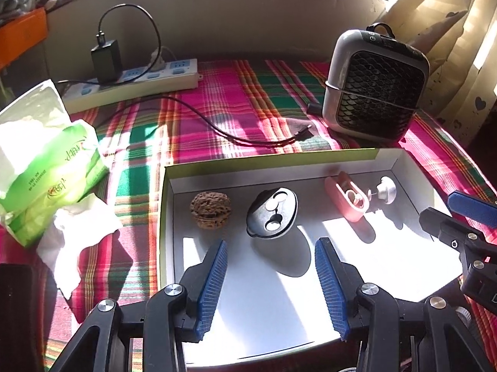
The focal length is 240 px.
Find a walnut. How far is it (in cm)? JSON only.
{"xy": [209, 209], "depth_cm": 16.5}
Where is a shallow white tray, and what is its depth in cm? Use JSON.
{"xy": [405, 161], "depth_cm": 22.6}
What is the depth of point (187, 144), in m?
0.245
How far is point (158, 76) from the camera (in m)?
0.307
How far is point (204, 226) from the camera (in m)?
0.171
